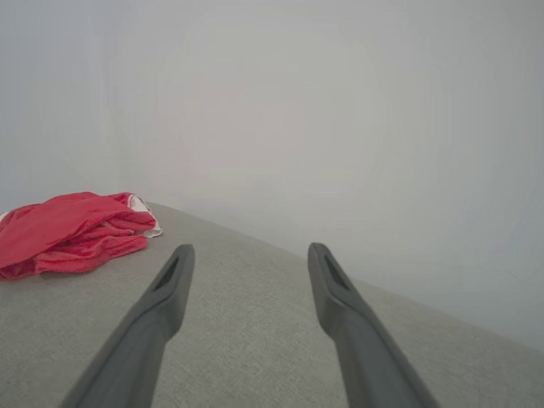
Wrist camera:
The spot at <106, 307> further away than the spot at <423, 168>?
no

In this image, is the spot at <322, 78> over 92 centimeters away from the camera?
no

How far is it from the spot at <424, 40> over to the spot at <272, 127> in centimeters?
roughly 27.5 centimeters

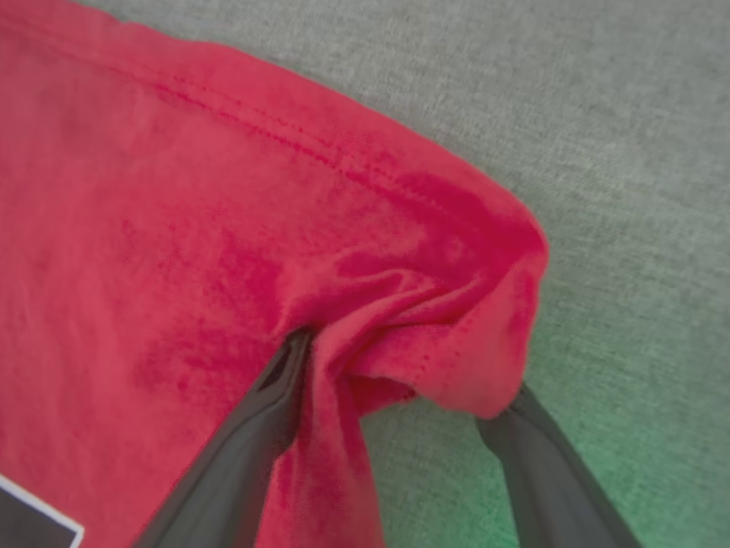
In this image, is the spot at <595, 40> over 4 centimeters away from the camera?
yes

How far is it from the spot at <509, 150> over to the spot at <648, 470> in centimeters?
roughly 8.3 centimeters

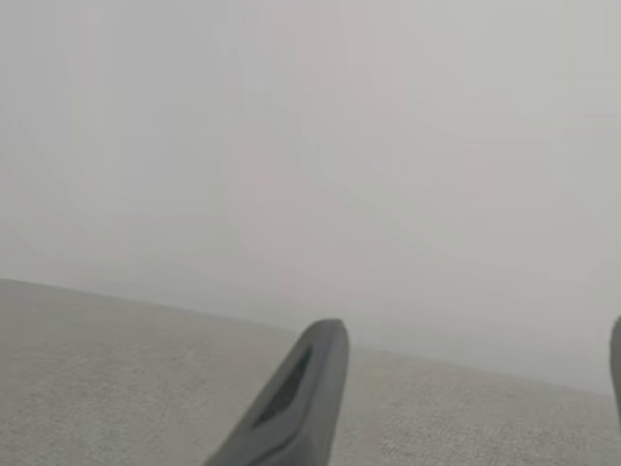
In this image, is the spot at <214, 34> over 30 centimeters away from the camera?
yes

How far is it from the spot at <607, 441> over to the spot at <214, 34> in centimeters?
roughly 46.6 centimeters

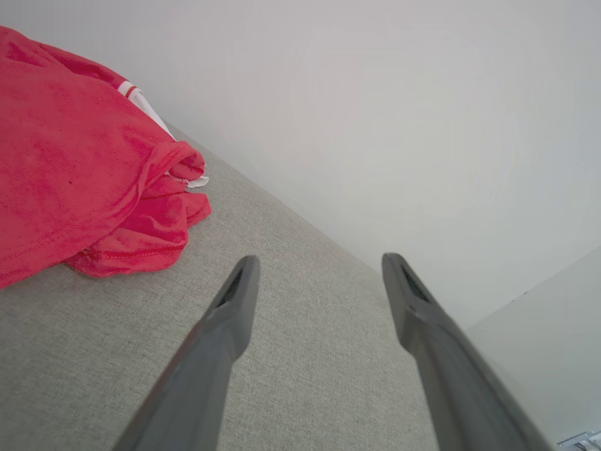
In this image, is the spot at <51, 101> over 50 centimeters away from the camera?
no

How far is it from the spot at <535, 81> over to the spot at <68, 133> in centimeters?
roughly 63.4 centimeters

